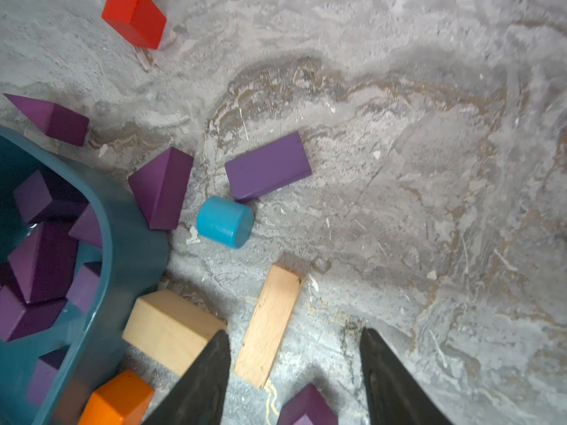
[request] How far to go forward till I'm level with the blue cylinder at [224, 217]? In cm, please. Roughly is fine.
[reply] 8 cm
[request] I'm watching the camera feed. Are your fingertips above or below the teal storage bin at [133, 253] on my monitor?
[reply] below
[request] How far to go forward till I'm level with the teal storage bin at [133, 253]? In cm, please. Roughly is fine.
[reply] 6 cm
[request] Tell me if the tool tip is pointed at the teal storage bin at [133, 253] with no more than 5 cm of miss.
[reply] no
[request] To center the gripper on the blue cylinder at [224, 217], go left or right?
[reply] left
